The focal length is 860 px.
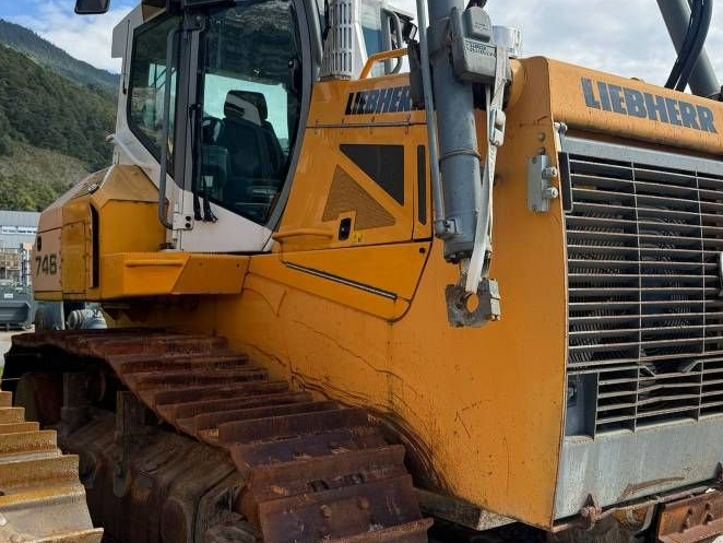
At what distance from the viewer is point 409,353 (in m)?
3.49

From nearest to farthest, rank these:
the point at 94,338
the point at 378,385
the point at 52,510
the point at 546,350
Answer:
the point at 52,510, the point at 546,350, the point at 378,385, the point at 94,338

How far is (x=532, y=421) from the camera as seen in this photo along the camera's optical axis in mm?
3080

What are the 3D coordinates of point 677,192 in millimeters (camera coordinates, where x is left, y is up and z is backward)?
(-1291, 321, -3457)

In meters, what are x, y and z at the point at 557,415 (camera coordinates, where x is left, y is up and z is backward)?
(-0.70, -0.51, -3.02)

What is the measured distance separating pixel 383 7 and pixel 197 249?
166 cm

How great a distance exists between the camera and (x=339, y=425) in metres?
3.59

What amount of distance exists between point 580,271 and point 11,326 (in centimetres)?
2539

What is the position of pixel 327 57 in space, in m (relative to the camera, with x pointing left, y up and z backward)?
(0.16, 1.03, -4.18)

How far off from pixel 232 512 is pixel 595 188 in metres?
1.88

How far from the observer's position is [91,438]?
4.77 m

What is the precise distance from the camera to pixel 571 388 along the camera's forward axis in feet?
10.3

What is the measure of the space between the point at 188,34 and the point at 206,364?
173 cm

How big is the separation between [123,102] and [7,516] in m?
3.46

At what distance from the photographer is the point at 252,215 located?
4.39m

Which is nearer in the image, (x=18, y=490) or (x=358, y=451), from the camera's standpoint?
(x=18, y=490)

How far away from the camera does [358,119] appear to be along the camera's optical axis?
3786mm

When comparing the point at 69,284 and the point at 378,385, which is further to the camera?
the point at 69,284

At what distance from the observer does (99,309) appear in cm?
674

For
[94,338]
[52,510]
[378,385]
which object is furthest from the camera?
[94,338]

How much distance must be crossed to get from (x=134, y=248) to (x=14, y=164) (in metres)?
73.8

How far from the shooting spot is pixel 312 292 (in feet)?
12.9

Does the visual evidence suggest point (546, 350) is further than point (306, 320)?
No
